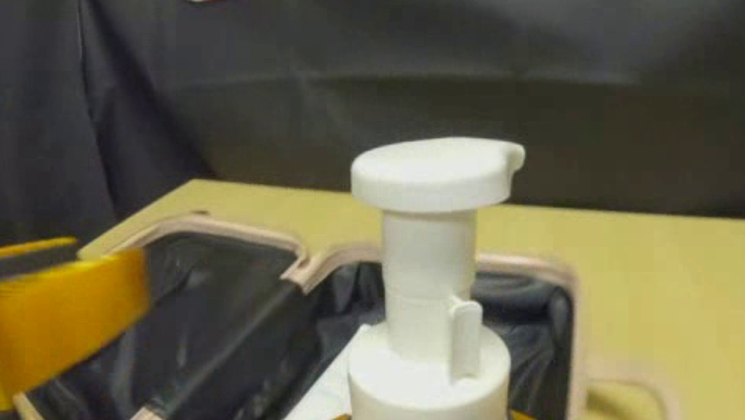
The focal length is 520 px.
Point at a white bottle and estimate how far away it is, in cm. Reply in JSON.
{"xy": [423, 359], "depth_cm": 10.9}
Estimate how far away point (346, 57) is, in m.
0.653
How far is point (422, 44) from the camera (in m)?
0.646
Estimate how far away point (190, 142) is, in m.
0.709
